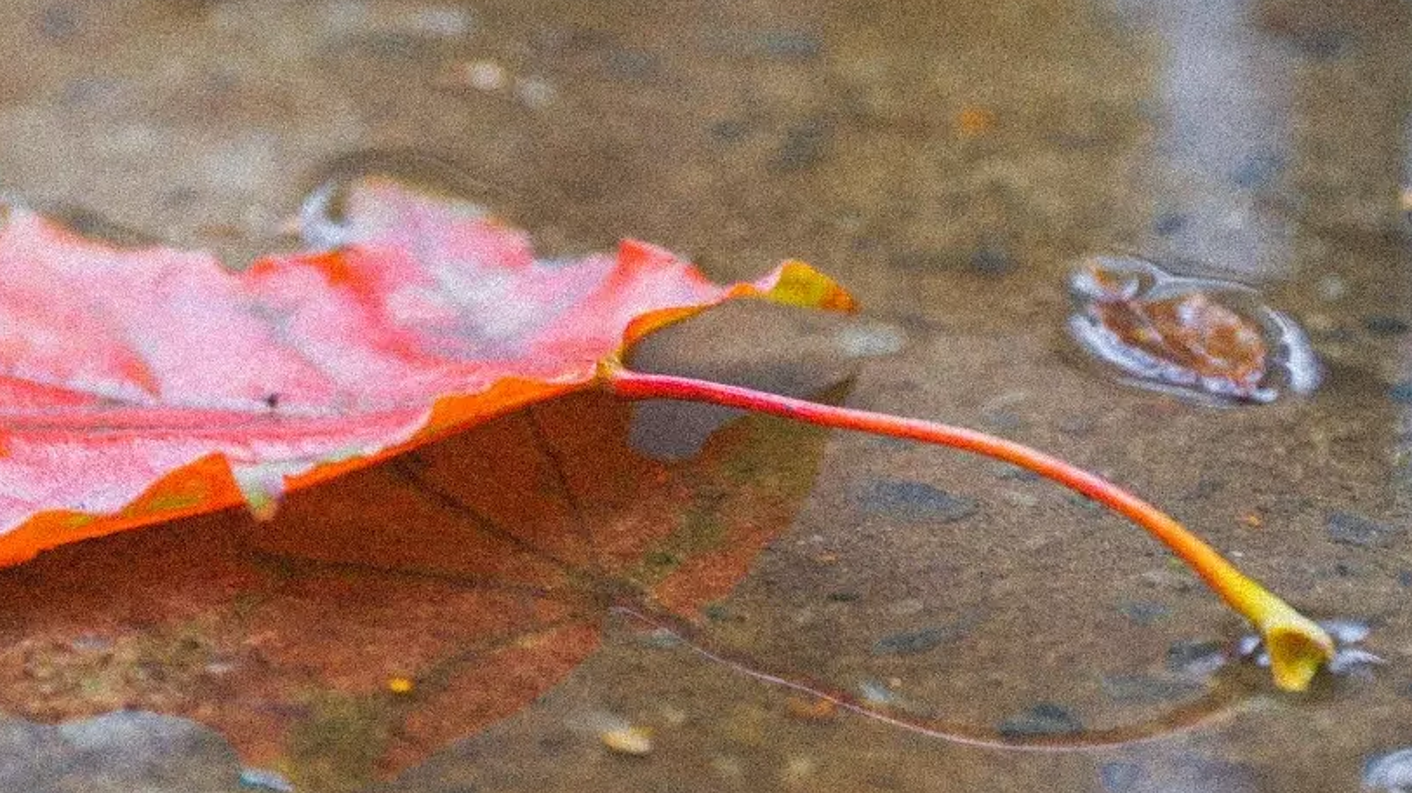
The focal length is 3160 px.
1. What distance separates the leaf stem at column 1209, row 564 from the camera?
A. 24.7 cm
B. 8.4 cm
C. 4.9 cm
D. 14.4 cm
A
